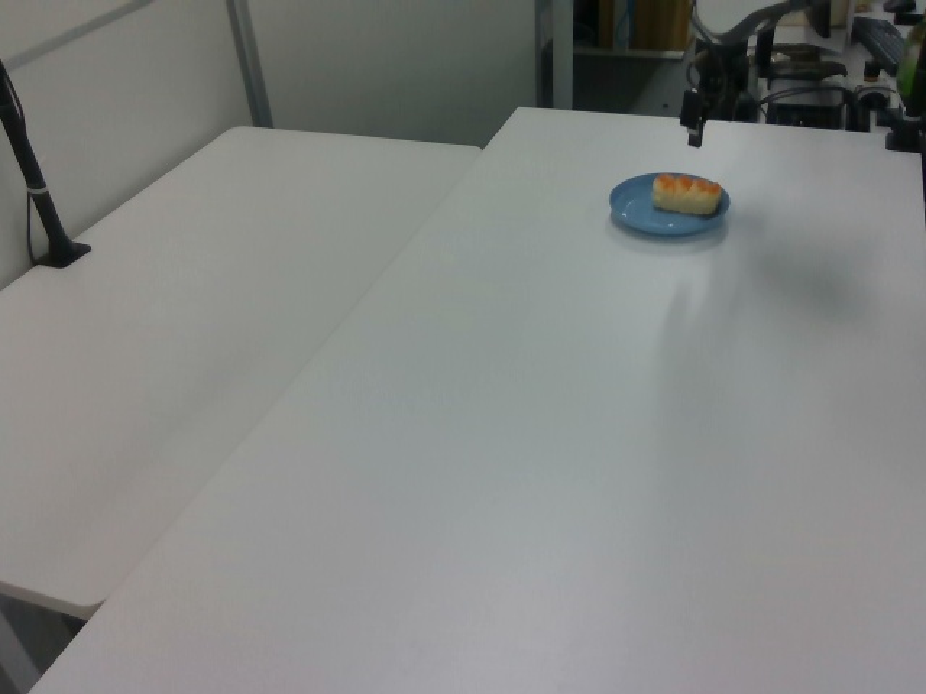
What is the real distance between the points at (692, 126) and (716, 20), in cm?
23.6
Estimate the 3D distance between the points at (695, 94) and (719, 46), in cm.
7.4
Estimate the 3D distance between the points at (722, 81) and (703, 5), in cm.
23.5
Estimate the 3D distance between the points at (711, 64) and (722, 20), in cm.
18.6
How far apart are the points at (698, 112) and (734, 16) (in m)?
0.228
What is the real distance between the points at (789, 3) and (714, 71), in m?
0.257
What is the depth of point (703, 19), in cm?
113.9
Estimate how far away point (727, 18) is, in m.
1.113
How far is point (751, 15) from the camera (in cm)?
109.2
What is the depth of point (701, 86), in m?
1.334
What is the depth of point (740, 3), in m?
1.092
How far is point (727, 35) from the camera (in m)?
1.133
